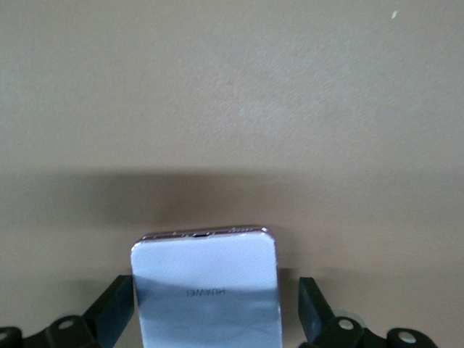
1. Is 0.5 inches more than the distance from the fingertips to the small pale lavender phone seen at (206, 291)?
no
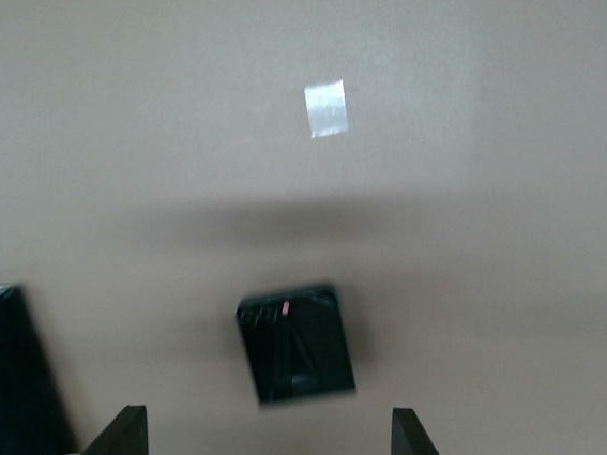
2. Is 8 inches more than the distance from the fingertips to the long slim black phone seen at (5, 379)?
no
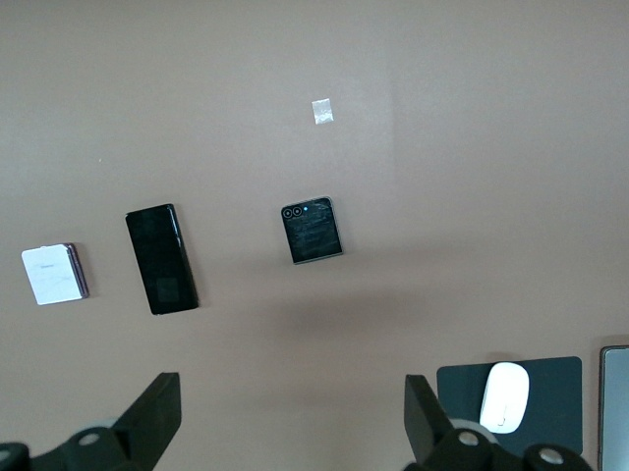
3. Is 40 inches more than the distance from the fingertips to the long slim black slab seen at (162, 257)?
yes
